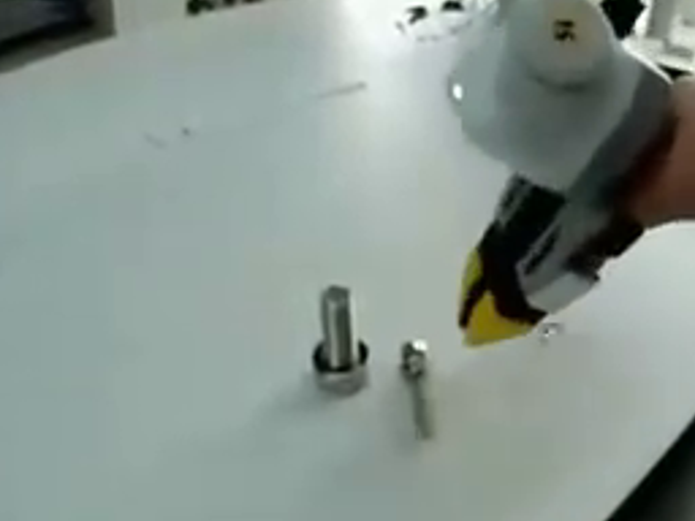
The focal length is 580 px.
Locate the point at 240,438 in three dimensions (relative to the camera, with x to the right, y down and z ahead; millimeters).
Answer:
(-65, 102, 324)

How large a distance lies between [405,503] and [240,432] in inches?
4.19

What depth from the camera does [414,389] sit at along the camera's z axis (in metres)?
0.349

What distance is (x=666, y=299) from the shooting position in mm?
407

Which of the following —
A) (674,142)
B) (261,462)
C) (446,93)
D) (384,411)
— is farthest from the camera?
(446,93)

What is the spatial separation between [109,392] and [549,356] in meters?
0.296

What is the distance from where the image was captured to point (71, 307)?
421mm

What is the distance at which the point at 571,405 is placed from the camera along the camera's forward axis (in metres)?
0.332

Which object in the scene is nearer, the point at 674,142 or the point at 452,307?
the point at 674,142

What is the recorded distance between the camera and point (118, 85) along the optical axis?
2.686 ft

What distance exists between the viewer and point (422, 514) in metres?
0.280

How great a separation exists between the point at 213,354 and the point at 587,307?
0.272 m

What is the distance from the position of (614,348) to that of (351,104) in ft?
1.531

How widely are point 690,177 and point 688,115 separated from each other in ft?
0.087

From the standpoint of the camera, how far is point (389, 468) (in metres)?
0.305

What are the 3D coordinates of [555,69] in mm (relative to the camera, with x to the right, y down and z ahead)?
(66, -65, 175)

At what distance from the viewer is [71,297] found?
0.431 meters

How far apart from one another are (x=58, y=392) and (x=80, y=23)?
468.0 cm

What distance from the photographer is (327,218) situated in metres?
0.503

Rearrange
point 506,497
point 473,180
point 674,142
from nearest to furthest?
point 674,142 < point 506,497 < point 473,180

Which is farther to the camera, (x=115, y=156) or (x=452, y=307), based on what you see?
(x=115, y=156)

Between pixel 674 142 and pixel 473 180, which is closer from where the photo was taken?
pixel 674 142

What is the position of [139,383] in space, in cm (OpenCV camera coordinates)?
(-14.0, 7.8, 35.9)
